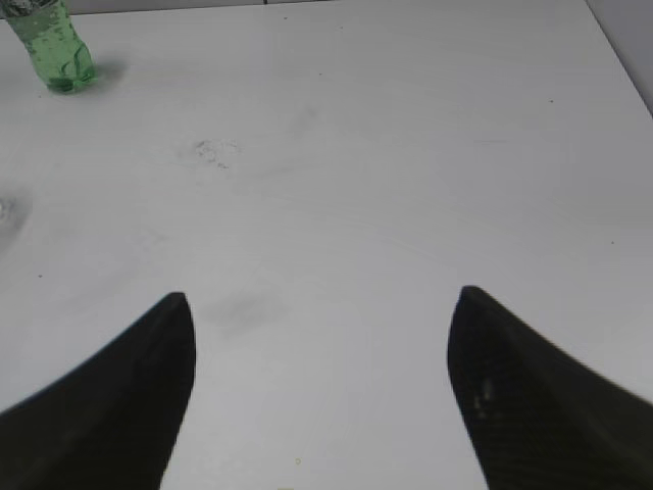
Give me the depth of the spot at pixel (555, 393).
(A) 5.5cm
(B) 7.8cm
B

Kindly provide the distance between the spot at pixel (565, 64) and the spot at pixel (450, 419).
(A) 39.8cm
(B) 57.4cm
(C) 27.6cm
A

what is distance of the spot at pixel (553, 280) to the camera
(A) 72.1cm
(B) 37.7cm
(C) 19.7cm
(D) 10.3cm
B

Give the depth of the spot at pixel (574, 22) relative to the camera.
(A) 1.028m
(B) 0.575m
B

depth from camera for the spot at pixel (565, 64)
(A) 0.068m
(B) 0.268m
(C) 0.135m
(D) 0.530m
D

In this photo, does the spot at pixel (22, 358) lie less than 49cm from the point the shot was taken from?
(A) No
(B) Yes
B

